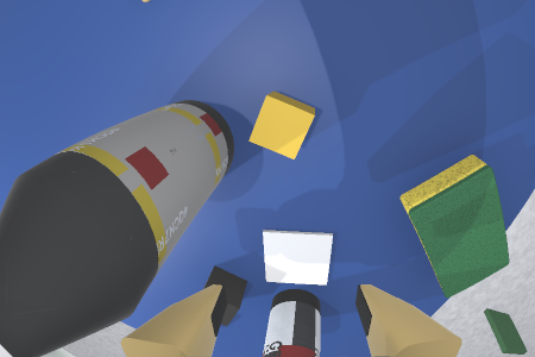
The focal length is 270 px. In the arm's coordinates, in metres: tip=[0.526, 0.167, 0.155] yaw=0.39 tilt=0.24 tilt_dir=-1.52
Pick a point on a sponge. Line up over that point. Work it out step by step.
Sponge: pixel (460, 224)
Going straight down, the gripper lands at: (297, 235)
Gap right in the image ~ 0.113 m
Gap up in the image ~ 0.029 m
Image right, in the arm's axes = (cos(yaw), sin(yaw)) = (cos(0.39), sin(0.39)) = (0.925, 0.380)
Image up, in the arm's axes = (-sin(yaw), cos(yaw)) = (-0.380, 0.925)
Move = gap right * image right + gap up * image up = 0.113 * (0.925, 0.380) + 0.029 * (-0.380, 0.925) = (0.094, 0.070) m
New position = tip + move = (0.526, 0.167) + (0.094, 0.070) = (0.620, 0.237) m
Distance to move = sqrt(0.094**2 + 0.070**2) = 0.117 m
Lined up to begin with (within 0.02 m)? 0.117 >= 0.02, so no
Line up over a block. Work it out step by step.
Block: pixel (232, 290)
Going straight down, the gripper lands at: (297, 235)
Gap right in the image ~ -0.054 m
Gap up in the image ~ -0.050 m
Image right, in the arm's axes = (cos(yaw), sin(yaw)) = (cos(0.39), sin(0.39)) = (0.925, 0.380)
Image up, in the arm's axes = (-sin(yaw), cos(yaw)) = (-0.380, 0.925)
Move = gap right * image right + gap up * image up = -0.054 * (0.925, 0.380) + (-0.050) * (-0.380, 0.925) = (-0.031, -0.067) m
New position = tip + move = (0.526, 0.167) + (-0.031, -0.067) = (0.495, 0.100) m
Distance to move = sqrt((-0.031)**2 + (-0.067)**2) = 0.074 m
Lined up to begin with (within 0.02 m)? 0.074 >= 0.02, so no
